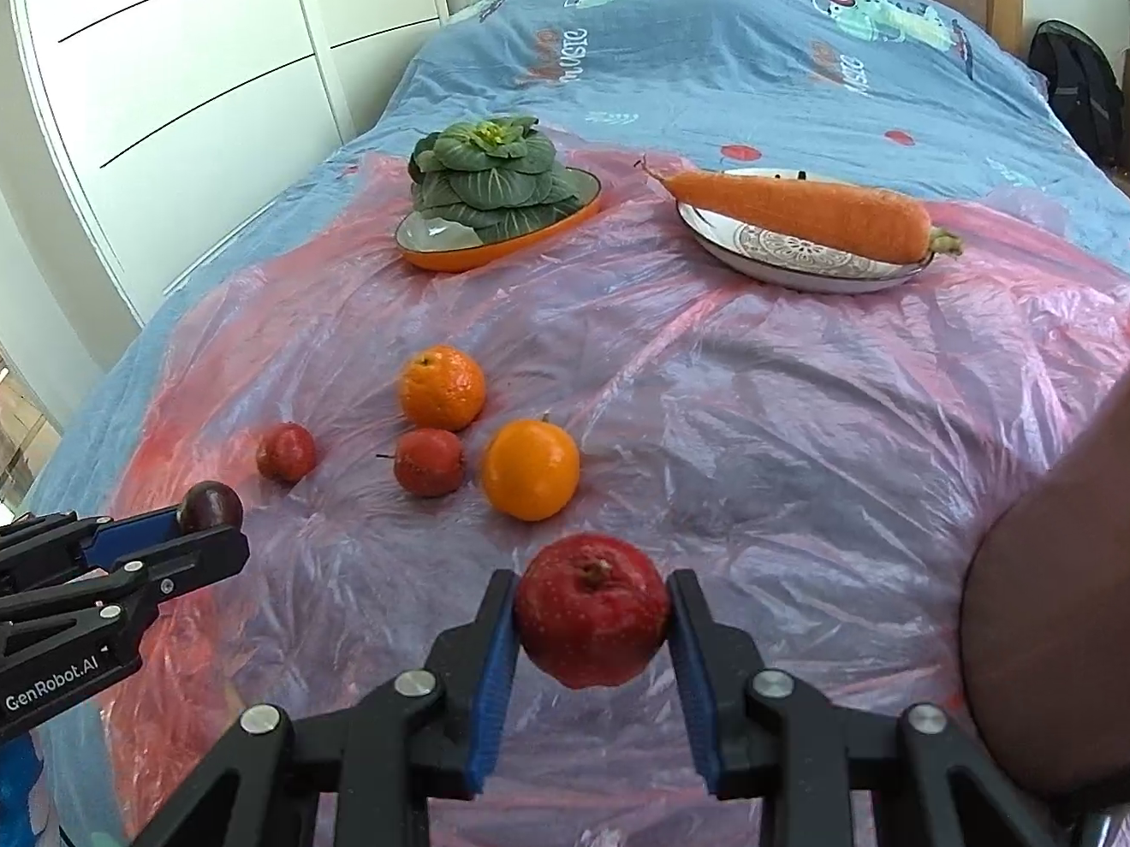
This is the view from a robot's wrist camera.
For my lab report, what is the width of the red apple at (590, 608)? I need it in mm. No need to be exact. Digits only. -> 31
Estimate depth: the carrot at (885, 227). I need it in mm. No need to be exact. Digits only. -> 274
